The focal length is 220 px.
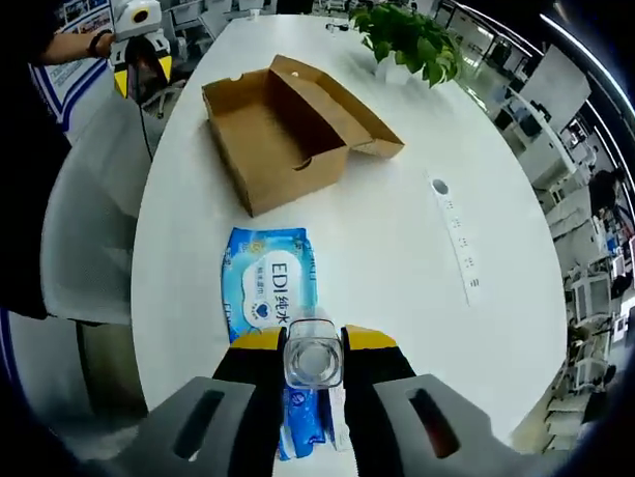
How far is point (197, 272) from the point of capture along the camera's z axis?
0.28 metres

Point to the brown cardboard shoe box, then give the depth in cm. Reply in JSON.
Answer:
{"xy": [281, 132], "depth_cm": 39.3}

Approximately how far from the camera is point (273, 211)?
33.2cm

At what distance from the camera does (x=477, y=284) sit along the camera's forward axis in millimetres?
332

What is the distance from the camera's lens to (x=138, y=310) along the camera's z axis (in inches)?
9.45

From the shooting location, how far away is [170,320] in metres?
0.25

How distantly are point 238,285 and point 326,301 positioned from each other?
12.0 centimetres

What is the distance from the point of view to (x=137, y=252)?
0.27 m

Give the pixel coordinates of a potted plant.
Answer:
(410, 38)

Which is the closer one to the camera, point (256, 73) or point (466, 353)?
point (466, 353)

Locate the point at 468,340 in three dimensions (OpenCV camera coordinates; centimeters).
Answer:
(27.1, 18.5, 29.0)

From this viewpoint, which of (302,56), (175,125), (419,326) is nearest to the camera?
(419,326)

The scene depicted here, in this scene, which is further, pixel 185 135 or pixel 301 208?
pixel 185 135

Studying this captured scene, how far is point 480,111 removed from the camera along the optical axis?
0.64 metres

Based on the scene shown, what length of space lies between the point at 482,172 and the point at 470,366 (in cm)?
48.6

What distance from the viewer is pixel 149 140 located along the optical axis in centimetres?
34.6

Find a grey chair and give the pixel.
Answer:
(85, 225)

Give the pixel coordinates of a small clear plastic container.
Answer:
(313, 364)

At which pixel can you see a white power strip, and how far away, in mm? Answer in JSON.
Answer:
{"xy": [458, 235], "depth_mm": 364}

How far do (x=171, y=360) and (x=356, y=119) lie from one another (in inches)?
21.91

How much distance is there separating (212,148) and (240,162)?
0.08 metres

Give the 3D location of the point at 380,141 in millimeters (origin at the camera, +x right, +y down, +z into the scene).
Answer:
(90, -137, 279)
